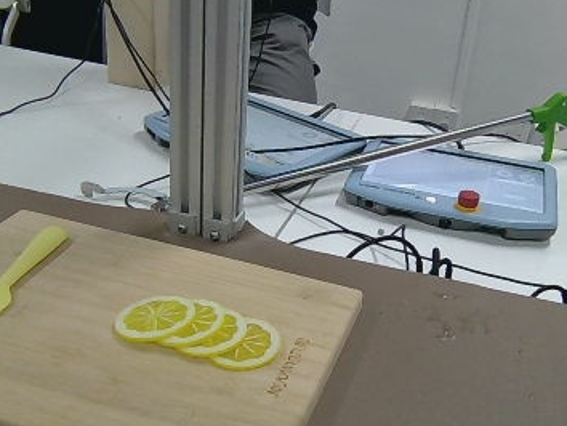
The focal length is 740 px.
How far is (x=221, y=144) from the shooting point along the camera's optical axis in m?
0.666

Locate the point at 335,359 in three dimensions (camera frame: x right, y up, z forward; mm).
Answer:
(39, -110, 553)

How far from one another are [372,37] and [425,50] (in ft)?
0.613

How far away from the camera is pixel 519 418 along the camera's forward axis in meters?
0.522

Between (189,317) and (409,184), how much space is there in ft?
1.821

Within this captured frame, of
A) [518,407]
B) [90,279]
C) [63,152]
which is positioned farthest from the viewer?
[63,152]

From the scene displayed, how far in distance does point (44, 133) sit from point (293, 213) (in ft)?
1.425

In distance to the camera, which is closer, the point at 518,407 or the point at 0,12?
the point at 518,407

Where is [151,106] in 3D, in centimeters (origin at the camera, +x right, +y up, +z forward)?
(-22.5, 18.3, 132.1)

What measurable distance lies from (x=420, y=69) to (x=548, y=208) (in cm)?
163.0

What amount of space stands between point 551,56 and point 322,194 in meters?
1.650

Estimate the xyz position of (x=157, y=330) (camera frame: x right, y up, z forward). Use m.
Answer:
(-0.091, -0.086, 0.551)

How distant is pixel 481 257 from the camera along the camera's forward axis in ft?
3.040

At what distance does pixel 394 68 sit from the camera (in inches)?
101.24

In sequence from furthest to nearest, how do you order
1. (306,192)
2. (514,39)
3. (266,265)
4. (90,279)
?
(514,39) > (306,192) > (266,265) > (90,279)

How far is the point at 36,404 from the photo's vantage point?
1.615 ft

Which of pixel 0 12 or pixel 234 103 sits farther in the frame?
pixel 0 12

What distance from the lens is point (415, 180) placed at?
3.462ft

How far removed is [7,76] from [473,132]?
83.8cm

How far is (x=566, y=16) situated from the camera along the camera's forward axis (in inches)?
91.50

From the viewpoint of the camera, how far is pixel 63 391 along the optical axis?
1.653 feet

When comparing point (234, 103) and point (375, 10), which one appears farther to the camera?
point (375, 10)

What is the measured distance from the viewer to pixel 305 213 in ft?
3.288
